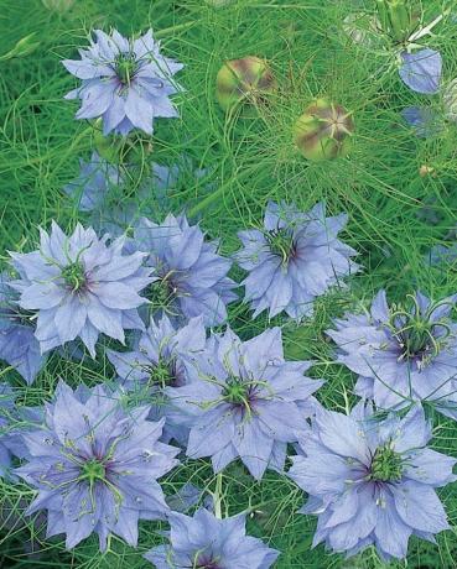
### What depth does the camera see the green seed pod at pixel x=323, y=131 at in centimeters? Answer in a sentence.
The picture puts the green seed pod at pixel x=323, y=131 at a depth of 43 centimeters.

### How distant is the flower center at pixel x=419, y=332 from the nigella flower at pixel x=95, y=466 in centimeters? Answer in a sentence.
In the real scene, the nigella flower at pixel x=95, y=466 and the flower center at pixel x=419, y=332 are separated by 10 centimeters, point to point.

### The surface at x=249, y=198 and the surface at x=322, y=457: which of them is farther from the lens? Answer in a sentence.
Of the surface at x=249, y=198 and the surface at x=322, y=457, the one with the larger depth is the surface at x=249, y=198.

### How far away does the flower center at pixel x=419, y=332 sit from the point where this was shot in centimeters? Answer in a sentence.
The distance between the lens and the flower center at pixel x=419, y=332 is 43 centimeters.

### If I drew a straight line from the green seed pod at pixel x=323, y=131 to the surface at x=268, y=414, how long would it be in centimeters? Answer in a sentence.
The vector from the green seed pod at pixel x=323, y=131 to the surface at x=268, y=414 has a length of 8 centimeters.

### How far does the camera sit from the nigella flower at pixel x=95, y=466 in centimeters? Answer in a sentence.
The camera is separated from the nigella flower at pixel x=95, y=466 by 41 centimeters.

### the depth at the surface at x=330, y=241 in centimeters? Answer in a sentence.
The estimated depth of the surface at x=330, y=241 from the camera is 46 centimeters.

